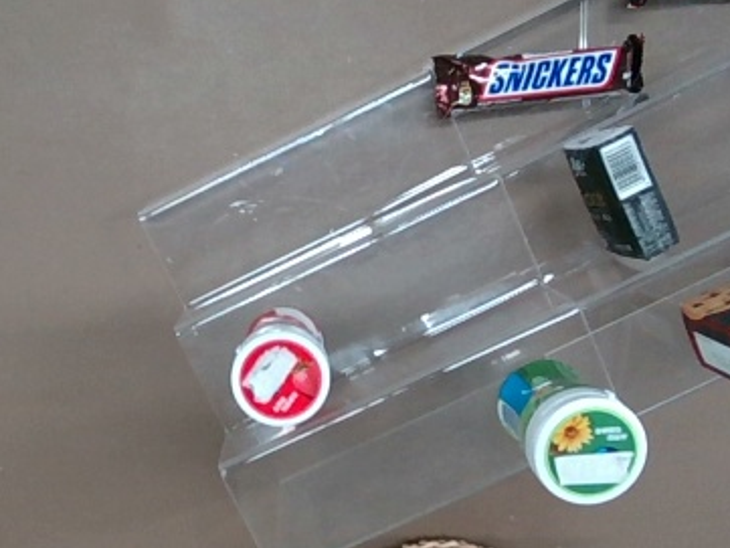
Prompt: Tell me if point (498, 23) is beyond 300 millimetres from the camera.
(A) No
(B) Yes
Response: B

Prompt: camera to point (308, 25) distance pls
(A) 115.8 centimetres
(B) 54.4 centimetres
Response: B

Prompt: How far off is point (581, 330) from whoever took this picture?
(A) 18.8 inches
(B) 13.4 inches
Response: A

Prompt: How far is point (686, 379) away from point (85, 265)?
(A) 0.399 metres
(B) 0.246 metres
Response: A

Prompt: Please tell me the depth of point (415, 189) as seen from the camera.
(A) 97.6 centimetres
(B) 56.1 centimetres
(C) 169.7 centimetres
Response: B

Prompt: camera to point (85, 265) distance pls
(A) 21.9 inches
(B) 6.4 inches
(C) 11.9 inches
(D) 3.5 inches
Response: A

